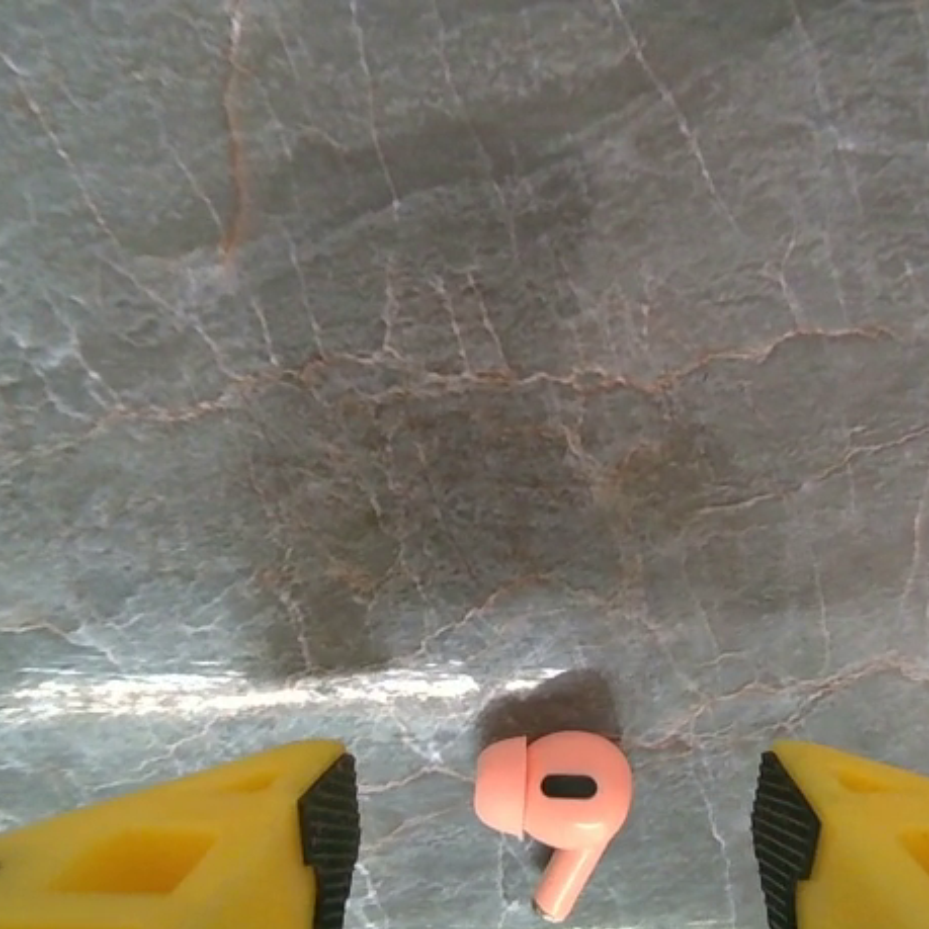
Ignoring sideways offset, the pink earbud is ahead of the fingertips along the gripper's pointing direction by 0.7 cm.
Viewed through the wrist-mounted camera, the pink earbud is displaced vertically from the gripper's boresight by 1.0 cm down.
